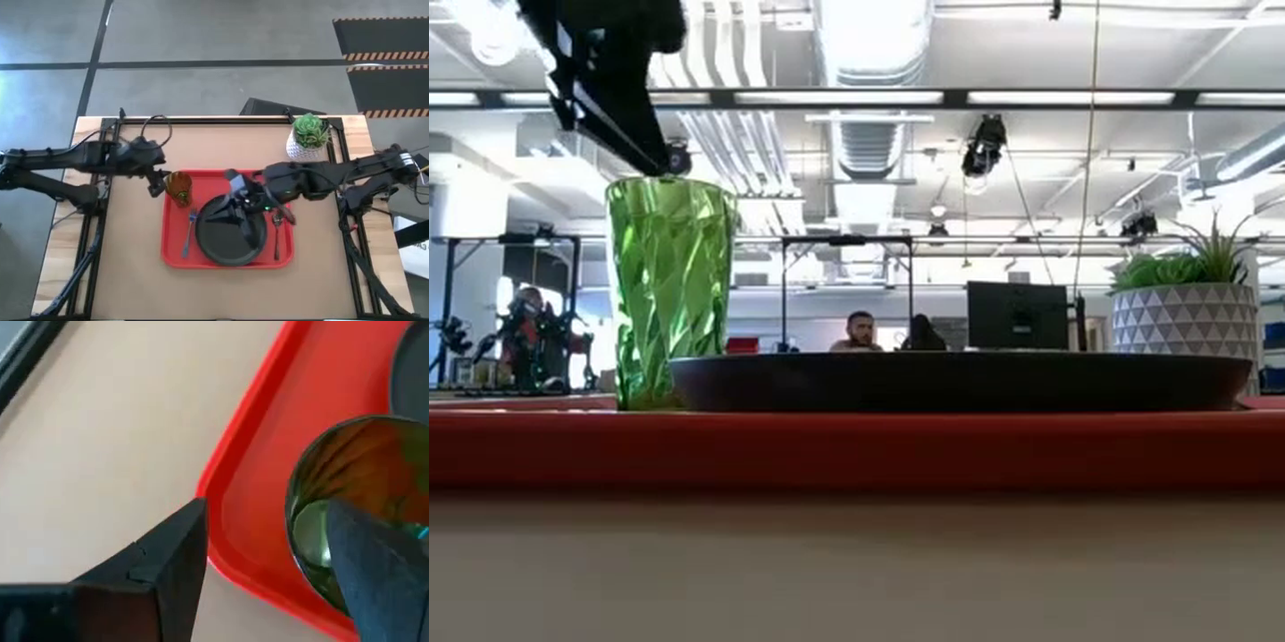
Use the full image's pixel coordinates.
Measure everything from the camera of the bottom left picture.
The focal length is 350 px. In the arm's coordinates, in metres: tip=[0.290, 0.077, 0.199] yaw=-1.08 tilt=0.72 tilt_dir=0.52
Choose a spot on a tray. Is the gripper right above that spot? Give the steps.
Tray: at (255, 470)
Going straight down, the gripper lands at: (257, 560)
Error right in the picture ≈ 0.000 m
Error up in the picture ≈ 0.072 m
Picture right, in the arm's axes = (cos(yaw), sin(yaw)) = (cos(-1.08), sin(-1.08)) = (0.471, -0.882)
Picture up, in the arm's axes = (-sin(yaw), cos(yaw)) = (0.882, 0.471)
Move = error right · picture right + error up · picture up = 0.000 · (0.471, -0.882) + 0.072 · (0.882, 0.471) = (0.064, 0.034) m
Goal = tip + move = (0.290, 0.077) + (0.064, 0.034) = (0.354, 0.111) m
Distance to move = √(0.064² + 0.034²) = 0.072 m
Lined up (within 0.02 m)? 0.072 ≥ 0.02, so no
